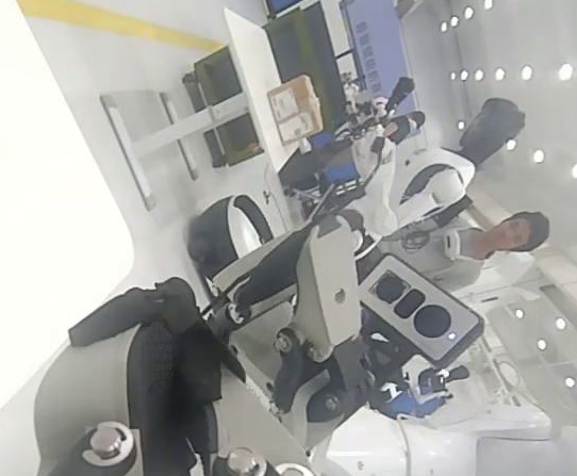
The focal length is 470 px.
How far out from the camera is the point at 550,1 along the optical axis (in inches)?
259.22

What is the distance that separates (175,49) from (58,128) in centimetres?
273.6

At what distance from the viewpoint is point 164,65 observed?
9.172 ft

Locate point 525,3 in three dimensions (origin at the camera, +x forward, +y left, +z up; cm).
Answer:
(692.4, -253.5, 250.5)

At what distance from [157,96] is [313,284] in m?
2.593

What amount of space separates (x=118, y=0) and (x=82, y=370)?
2713 millimetres

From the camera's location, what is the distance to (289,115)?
219.1cm

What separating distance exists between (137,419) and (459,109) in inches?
289.09

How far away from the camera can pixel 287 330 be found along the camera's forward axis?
0.623ft

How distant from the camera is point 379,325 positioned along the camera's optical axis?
0.910 feet

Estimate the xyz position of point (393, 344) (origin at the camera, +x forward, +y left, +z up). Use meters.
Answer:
(0.277, -0.055, -0.063)

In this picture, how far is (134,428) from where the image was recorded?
3.87 inches

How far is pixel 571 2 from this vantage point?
250.76 inches

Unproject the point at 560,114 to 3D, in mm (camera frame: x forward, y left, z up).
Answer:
(6713, -2953, 1242)

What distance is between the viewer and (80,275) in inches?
17.85

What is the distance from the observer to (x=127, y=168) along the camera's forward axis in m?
2.028
